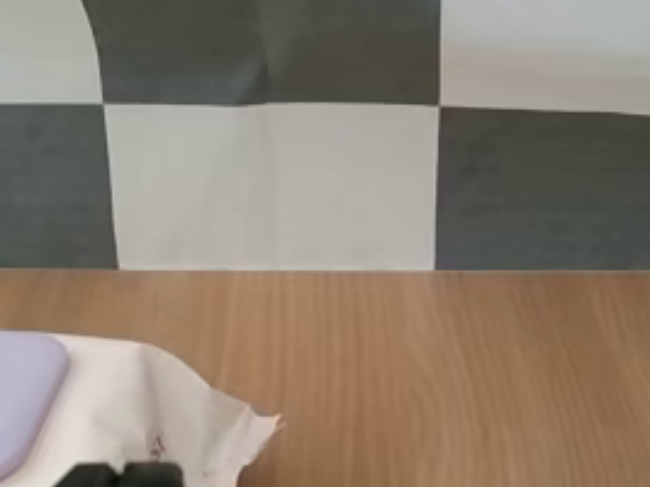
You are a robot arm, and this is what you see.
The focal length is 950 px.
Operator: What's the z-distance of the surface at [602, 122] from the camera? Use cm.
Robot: 41.6 centimeters
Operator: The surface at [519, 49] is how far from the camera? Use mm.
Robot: 397 millimeters
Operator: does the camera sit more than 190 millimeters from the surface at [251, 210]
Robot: yep
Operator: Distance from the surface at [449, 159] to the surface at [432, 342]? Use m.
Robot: 0.085 meters
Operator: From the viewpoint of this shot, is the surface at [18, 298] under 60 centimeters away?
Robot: yep
